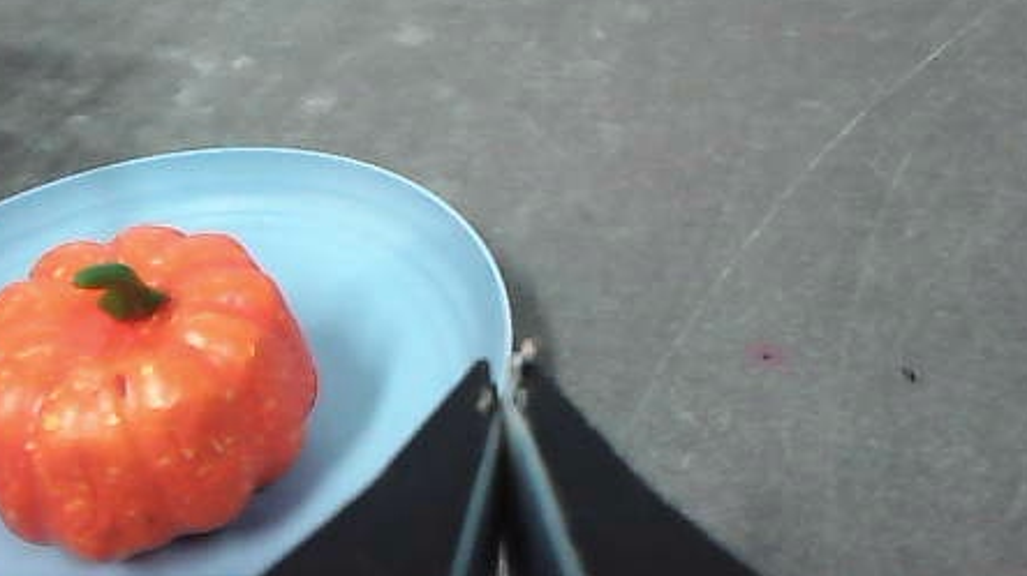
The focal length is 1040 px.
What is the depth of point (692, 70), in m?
0.423
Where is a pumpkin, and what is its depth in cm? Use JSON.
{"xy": [133, 385], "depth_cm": 22.5}
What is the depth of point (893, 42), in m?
0.427
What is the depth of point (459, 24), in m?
0.475
